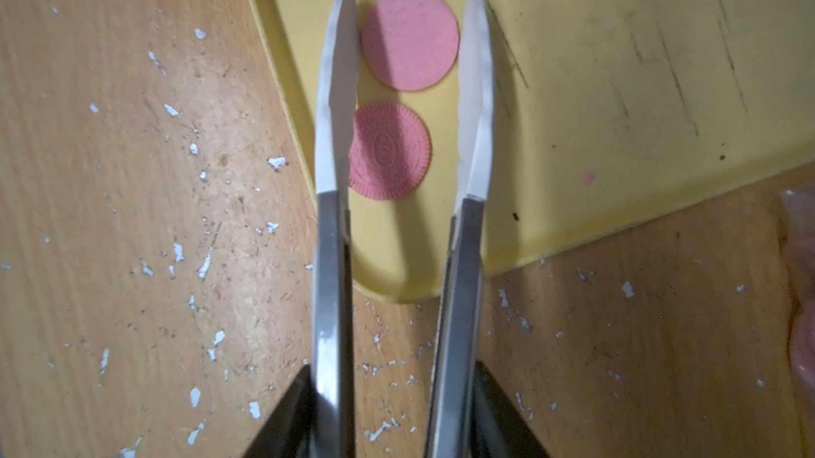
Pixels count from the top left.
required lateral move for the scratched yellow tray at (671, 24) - right
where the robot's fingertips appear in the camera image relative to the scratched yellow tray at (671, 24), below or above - below
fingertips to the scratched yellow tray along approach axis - 11.1 centimetres
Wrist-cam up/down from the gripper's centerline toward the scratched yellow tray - up
